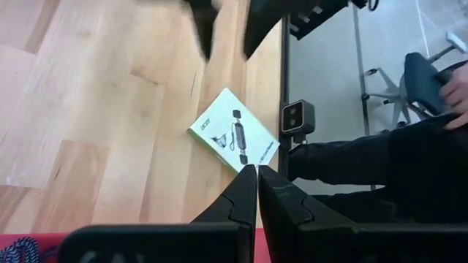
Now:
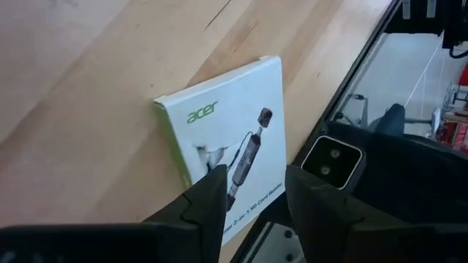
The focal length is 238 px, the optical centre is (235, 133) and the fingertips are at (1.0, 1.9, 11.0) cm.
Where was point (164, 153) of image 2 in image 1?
[202, 149]
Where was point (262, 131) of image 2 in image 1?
[239, 120]
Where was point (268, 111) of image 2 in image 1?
[236, 110]
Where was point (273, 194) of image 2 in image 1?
[271, 149]
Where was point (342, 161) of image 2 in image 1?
[297, 112]
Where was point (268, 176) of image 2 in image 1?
[260, 140]
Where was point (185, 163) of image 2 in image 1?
[212, 148]
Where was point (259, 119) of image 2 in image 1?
[234, 115]
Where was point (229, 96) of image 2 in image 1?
[212, 113]
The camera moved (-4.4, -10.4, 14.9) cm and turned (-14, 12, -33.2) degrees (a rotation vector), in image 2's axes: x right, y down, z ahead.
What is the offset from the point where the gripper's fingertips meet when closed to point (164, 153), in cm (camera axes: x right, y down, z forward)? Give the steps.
Match in image 1: (202, 149)
Lens distortion: small
Corrected for the turn = (202, 149) rotated by (14, -12, 33.2) degrees = (164, 55)
Parallax in y = 55 − 153 = -98 px
Pixels from centre = 55 − 133 = -78 px
Depth = (focal length × move down − pixels from centre × move ahead) / parallax = (238 × (-10.4) − (-78) × 14.9) / (-98) = (-2475.2 − (-1162.2)) / (-98) = -1313 / (-98) = 13.4 cm
Right of the camera = (x − centre x) × depth / focal length = (164 − 235) × 13.4 / 238 = -4.0 cm
Down from the camera = (y − centre y) × depth / focal length = (153 − 133) × 13.4 / 238 = 1.1 cm
From the fingertips = (right, down, depth) − fingertips = (-4.0, 1.1, 13.4) − (1.0, 1.9, 11.0) = (-5.0, -0.8, 2.4) cm
Would the fingertips close on that exact spot? no
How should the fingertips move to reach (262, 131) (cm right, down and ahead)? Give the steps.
Match in image 1: (239, 120)
Lens distortion: small
Corrected for the turn = (239, 120) rotated by (14, -12, 33.2) degrees = (214, 52)
Parallax in y = 52 − 131 = -79 px
Pixels from centre = 52 − 133 = -81 px
Depth = (focal length × move down − pixels from centre × move ahead) / parallax = (238 × (-10.4) − (-81) × 14.9) / (-79) = (-2475.2 − (-1206.9)) / (-79) = -1268.3 / (-79) = 16.1 cm
Right of the camera = (x − centre x) × depth / focal length = (262 − 235) × 16.1 / 238 = 1.8 cm
Down from the camera = (y − centre y) × depth / focal length = (131 − 133) × 16.1 / 238 = -0.1 cm
From the fingertips = (right, down, depth) − fingertips = (1.8, -0.1, 16.1) − (1.0, 1.9, 11.0) = (0.8, -2.0, 5.1) cm
Would the fingertips close on that exact spot? no
